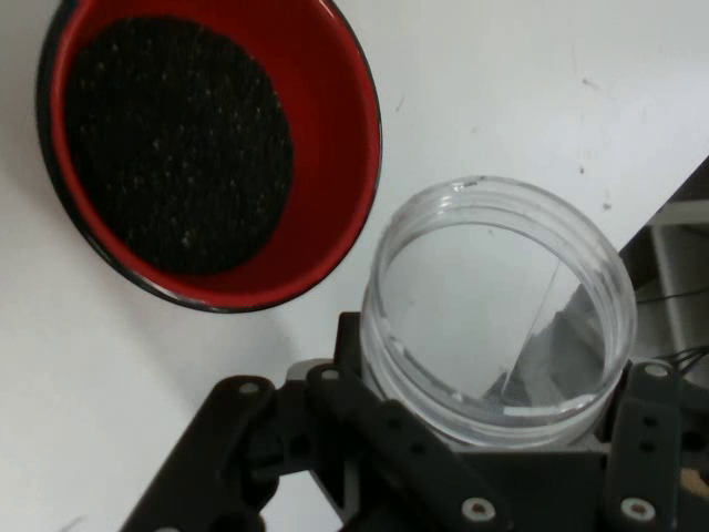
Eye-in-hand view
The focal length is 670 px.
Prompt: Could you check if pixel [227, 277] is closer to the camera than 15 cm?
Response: Nope

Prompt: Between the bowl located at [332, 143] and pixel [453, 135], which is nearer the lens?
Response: The bowl located at [332, 143]

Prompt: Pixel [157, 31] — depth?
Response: 28.9 cm

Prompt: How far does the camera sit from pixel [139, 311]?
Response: 31.0 cm

